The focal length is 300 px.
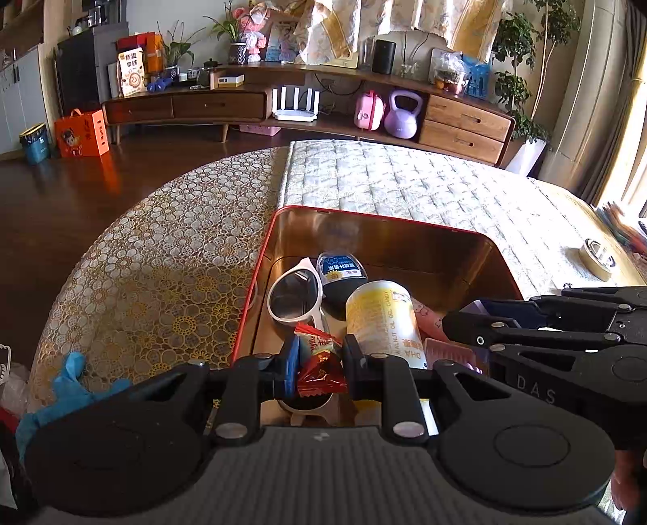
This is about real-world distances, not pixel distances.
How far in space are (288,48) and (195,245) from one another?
5.550 ft

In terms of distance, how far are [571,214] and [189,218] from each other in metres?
0.674

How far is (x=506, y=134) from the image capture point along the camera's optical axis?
1332 mm

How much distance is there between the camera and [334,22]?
1.240 meters

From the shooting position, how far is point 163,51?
4.673 ft

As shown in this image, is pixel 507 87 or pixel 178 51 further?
pixel 178 51

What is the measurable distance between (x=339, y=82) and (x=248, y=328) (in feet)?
5.998

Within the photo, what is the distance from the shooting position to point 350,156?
427 mm

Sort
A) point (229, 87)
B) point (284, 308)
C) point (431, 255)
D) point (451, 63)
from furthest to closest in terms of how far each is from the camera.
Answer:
point (229, 87) > point (451, 63) > point (431, 255) > point (284, 308)

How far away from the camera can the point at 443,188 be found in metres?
0.417

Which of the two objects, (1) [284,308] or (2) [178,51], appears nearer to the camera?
(1) [284,308]

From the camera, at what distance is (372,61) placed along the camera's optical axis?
4.672 feet

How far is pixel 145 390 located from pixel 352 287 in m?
0.176

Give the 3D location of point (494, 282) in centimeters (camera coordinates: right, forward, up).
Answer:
(14.1, 21.6, -1.0)

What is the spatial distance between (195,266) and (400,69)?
182.0 centimetres

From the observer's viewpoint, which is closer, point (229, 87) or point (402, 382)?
point (402, 382)

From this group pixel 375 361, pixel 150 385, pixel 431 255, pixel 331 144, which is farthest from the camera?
pixel 331 144

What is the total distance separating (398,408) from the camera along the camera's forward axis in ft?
0.225

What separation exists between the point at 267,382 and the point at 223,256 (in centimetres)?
20.5

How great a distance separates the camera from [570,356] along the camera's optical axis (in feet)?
0.265

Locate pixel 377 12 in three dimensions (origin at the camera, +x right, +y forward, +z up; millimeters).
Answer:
(303, 1151, 1364)

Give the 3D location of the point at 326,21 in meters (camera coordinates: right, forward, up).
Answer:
(0.031, 1.231, 1.343)

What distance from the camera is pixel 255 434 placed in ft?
0.191
